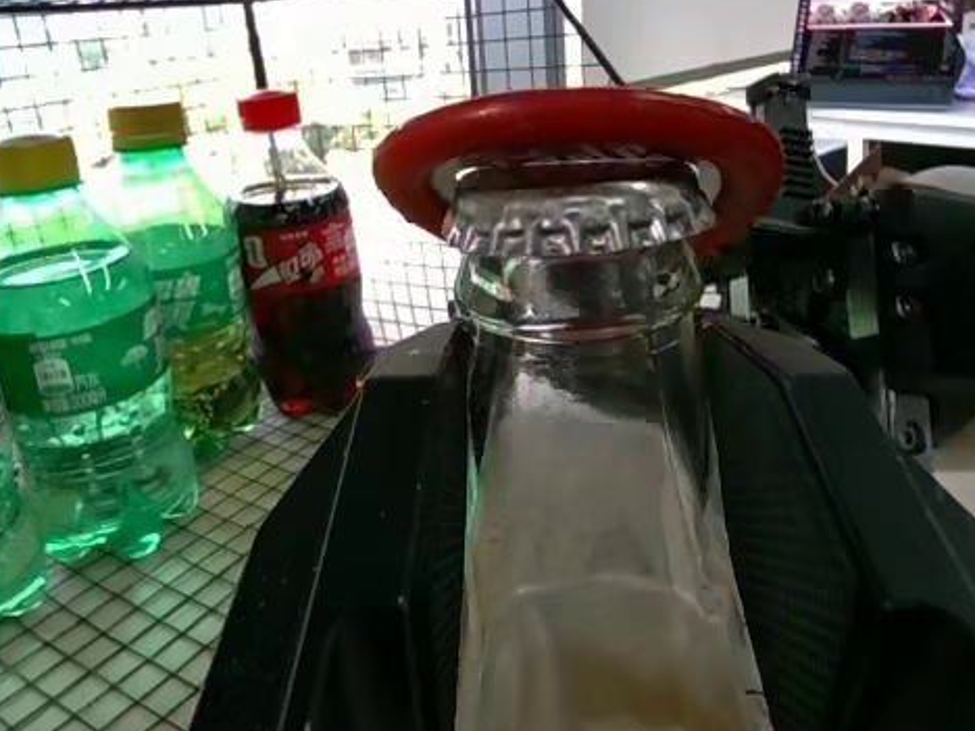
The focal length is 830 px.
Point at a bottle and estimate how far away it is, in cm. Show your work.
Position in the image: (65, 309)
Endpoints: (13, 139), (142, 555)
Apparent size = sqrt((142 - 13)^2 + (555 - 139)^2) = 436 px
Real size: about 16.7 cm
Depth = focal length * real size / apparent size = 830 * 16.7 / 436 = 31.8 cm
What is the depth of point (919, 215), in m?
0.152
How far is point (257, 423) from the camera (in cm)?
42.1
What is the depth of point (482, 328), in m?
0.093
